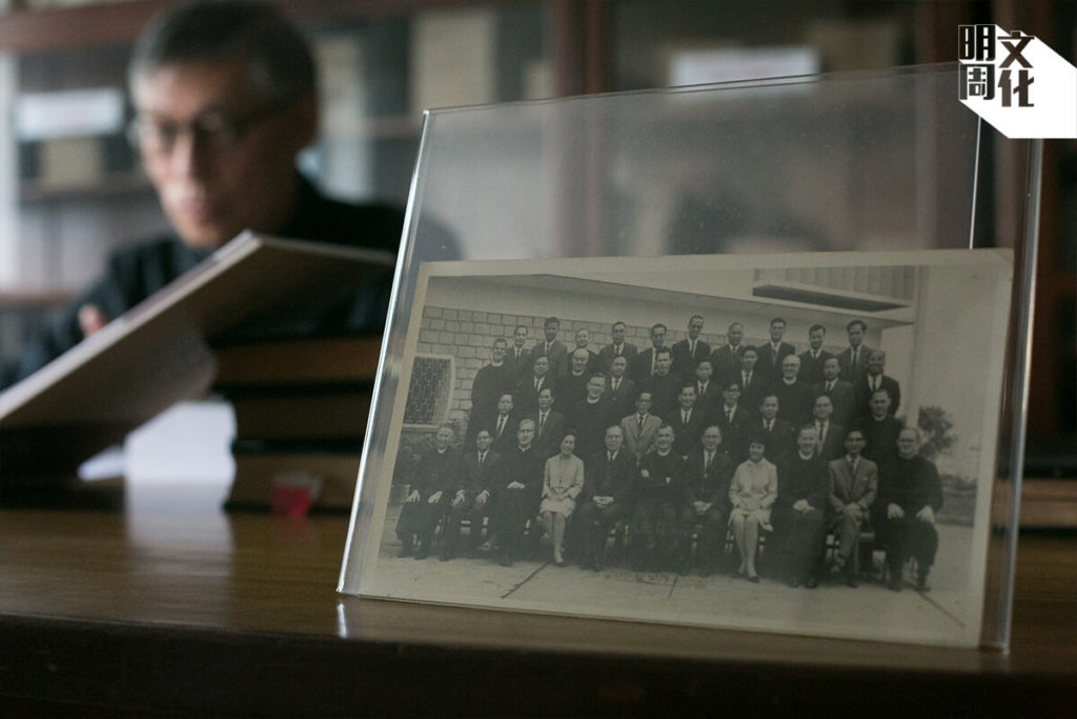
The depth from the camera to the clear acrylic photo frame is 15 inches.
